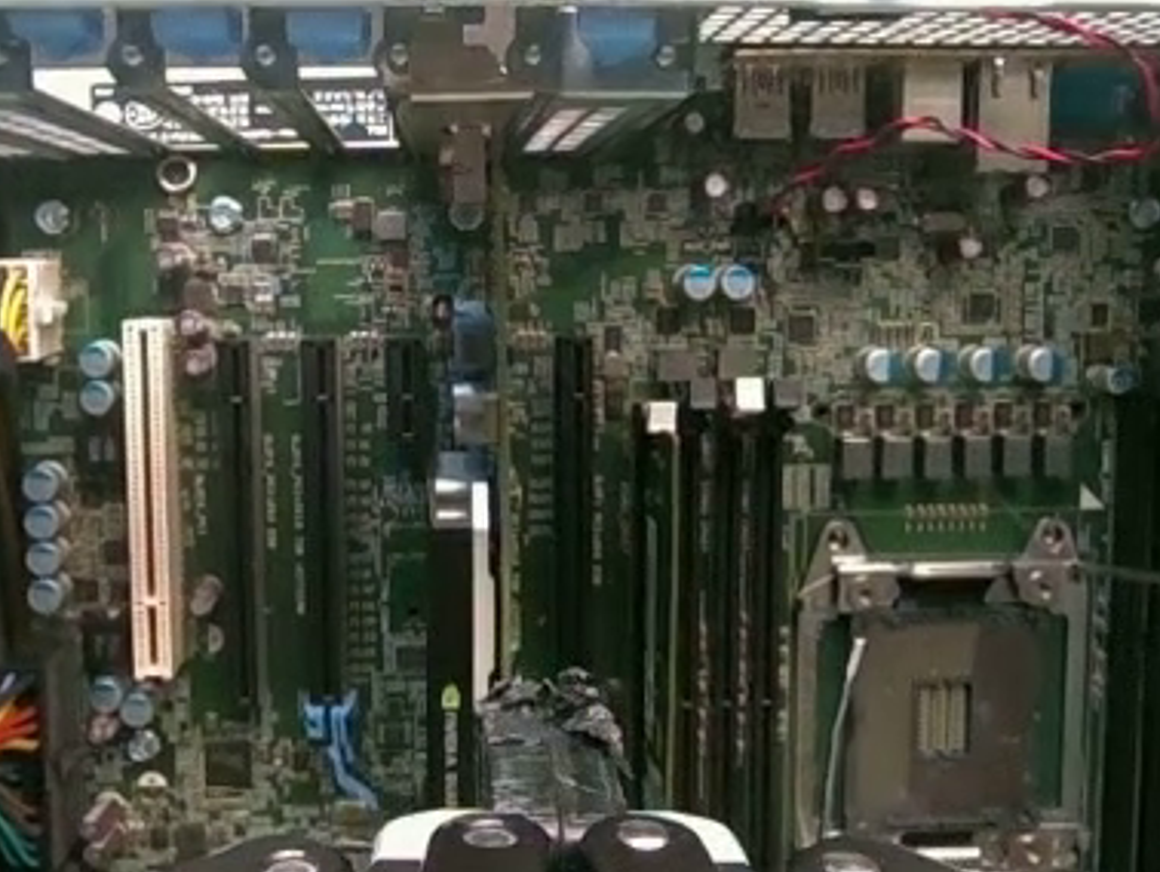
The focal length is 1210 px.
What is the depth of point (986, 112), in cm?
26.9
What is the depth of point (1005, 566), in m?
0.303
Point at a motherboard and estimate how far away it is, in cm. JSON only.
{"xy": [722, 434], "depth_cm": 29.7}
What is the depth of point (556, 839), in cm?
12.5
